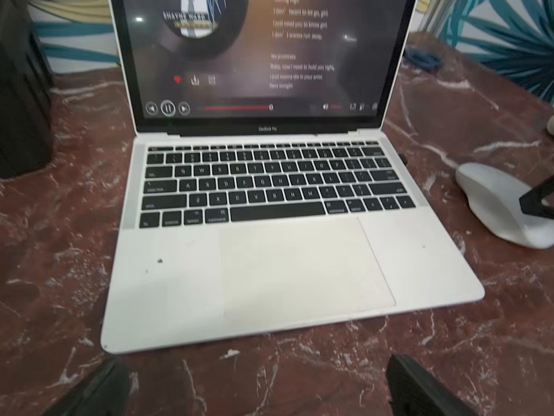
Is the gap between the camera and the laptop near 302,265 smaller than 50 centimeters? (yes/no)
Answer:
yes
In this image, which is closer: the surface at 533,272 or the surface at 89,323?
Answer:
The surface at 89,323 is closer to the camera.
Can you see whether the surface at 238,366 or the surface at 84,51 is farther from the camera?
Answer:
The surface at 84,51, I'd say.
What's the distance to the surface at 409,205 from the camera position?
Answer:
Roughly 29.8 centimeters from the viewpoint.
